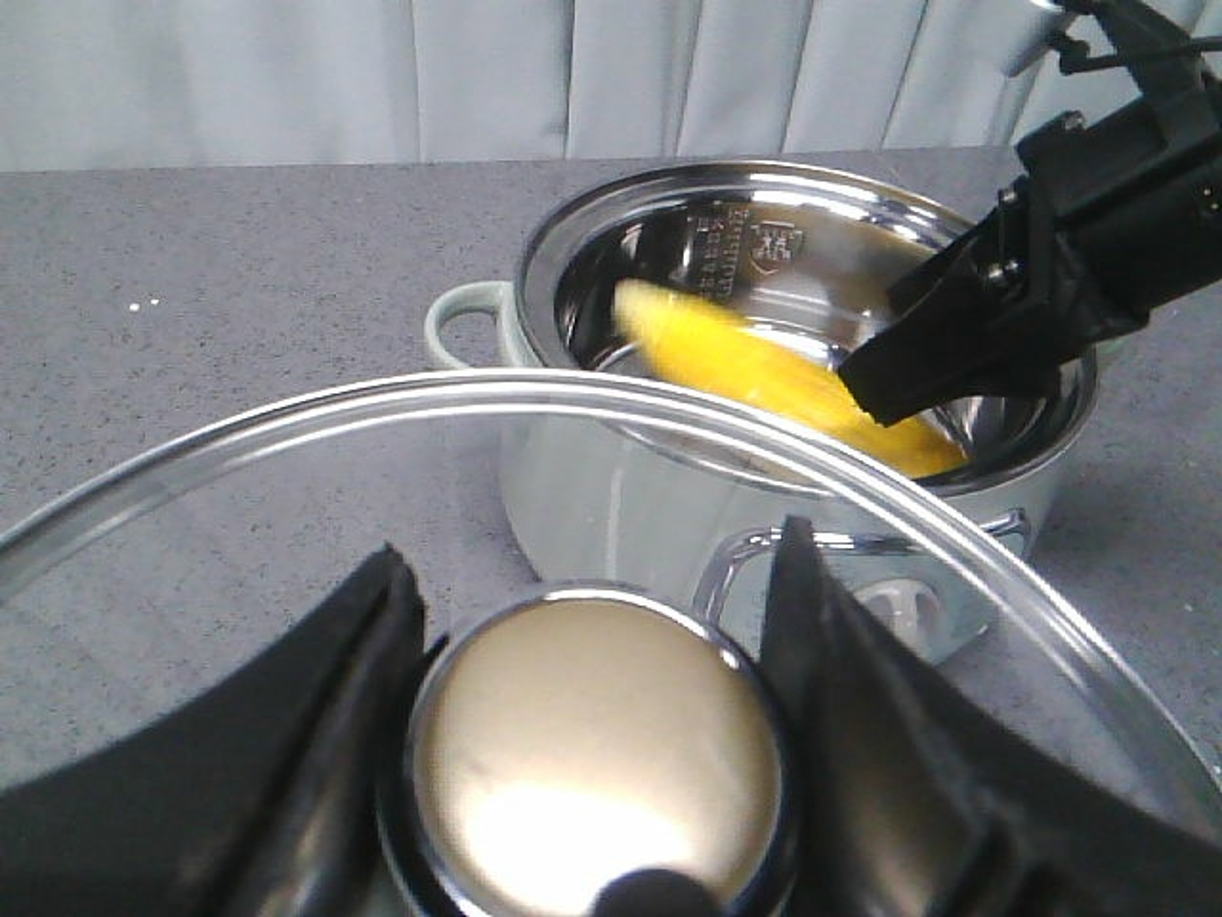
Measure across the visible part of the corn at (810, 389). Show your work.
Real span ≈ 16.8 cm
Edges: (615, 312), (959, 448)
Span in pixels = √((959 − 615)² + (448 − 312)²) = 370 px
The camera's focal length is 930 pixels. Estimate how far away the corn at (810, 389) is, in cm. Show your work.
Distance = focal length × real span / span in pixels = 930 × 16.8 / 370 = 42.2 cm
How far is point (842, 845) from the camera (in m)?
0.089
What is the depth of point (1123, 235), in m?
0.289
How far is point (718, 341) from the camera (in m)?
0.417
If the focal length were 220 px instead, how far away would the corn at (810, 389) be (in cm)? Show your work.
Distance = focal length × real span / span in pixels = 220 × 16.8 / 370 = 10.0 cm
